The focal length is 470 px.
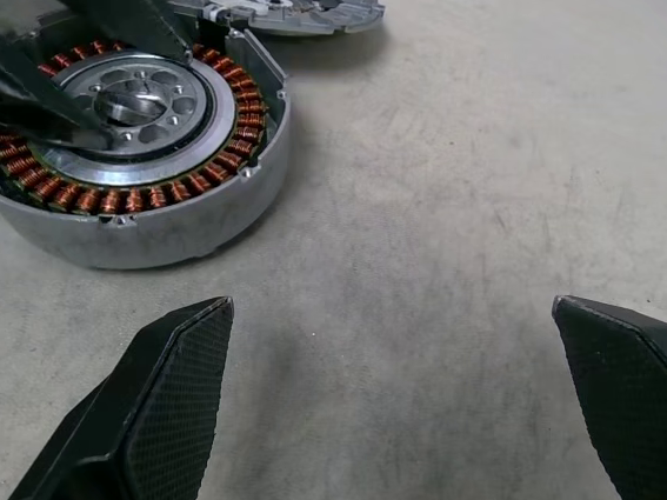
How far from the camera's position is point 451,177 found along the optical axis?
0.167 m

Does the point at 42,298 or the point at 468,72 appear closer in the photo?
the point at 42,298

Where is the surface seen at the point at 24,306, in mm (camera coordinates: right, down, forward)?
(-82, 15, 122)

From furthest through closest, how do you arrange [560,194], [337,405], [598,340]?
[560,194]
[337,405]
[598,340]

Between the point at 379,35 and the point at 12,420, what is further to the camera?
the point at 379,35

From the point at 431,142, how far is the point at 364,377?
0.096 m

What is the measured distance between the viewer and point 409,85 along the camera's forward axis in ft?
0.635

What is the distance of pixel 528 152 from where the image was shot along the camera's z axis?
7.05 inches

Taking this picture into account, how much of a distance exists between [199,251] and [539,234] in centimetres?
11.1

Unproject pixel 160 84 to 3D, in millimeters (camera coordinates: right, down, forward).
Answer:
(-53, -51, 143)

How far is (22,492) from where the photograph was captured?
0.176ft

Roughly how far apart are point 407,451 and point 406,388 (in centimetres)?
1.6

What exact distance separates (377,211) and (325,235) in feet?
0.067

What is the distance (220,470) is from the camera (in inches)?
4.12

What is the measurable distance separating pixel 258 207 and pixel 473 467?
9.0 cm

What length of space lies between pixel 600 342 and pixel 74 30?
0.169 metres

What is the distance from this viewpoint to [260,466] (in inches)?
4.17

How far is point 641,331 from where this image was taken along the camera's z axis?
0.072 metres

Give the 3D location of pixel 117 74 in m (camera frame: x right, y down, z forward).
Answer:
(-0.065, -0.053, 0.140)

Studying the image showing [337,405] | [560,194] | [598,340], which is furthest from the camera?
[560,194]

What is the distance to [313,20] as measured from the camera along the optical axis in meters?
0.175

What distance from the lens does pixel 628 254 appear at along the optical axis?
0.513 ft

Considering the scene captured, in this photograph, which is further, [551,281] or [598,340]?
[551,281]
